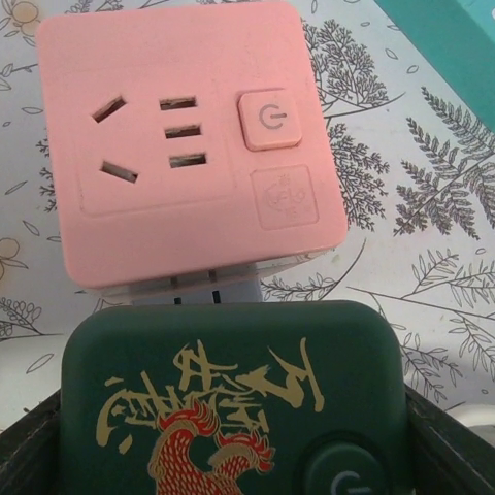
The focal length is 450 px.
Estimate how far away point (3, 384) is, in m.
0.16
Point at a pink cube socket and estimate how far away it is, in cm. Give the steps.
Position in the image: (199, 201)
Endpoints: (52, 162), (324, 126)
Span in pixels = sqrt((324 - 52)^2 + (162 - 126)^2) = 274 px
Actual span: about 5.8 cm
Depth = focal length * actual span / span in pixels = 450 * 5.8 / 274 = 9.5 cm
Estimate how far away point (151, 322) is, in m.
0.07
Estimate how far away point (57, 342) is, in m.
0.16
